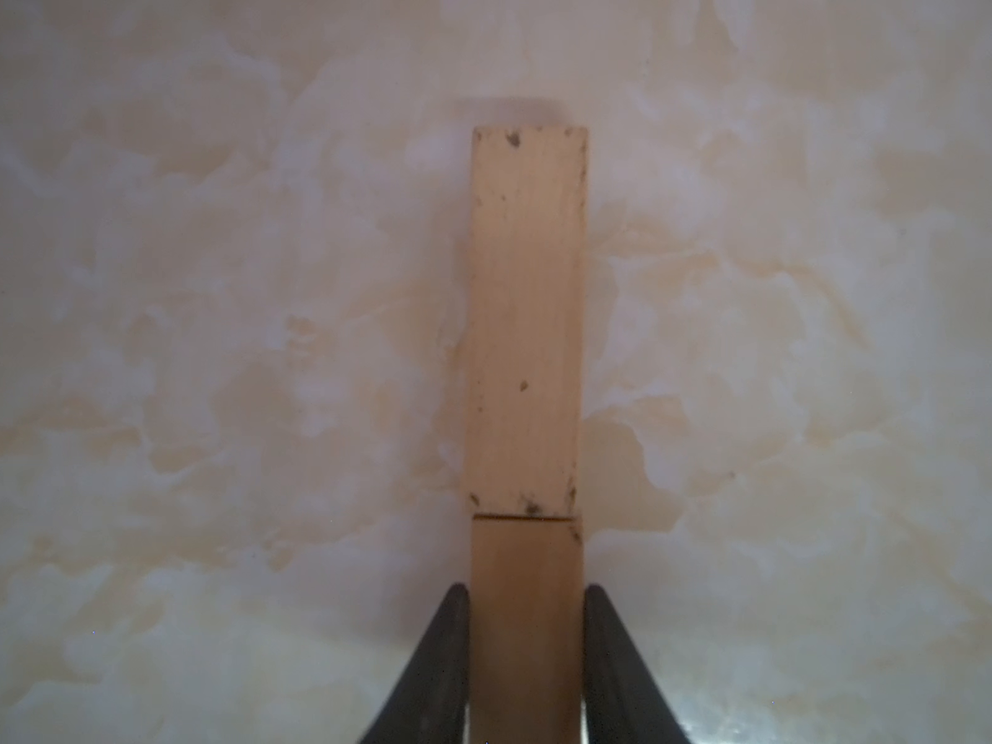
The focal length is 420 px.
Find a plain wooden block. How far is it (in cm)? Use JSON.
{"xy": [527, 612], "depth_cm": 8.0}
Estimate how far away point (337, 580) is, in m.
0.10
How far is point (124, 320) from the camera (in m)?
0.10
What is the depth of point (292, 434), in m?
0.10
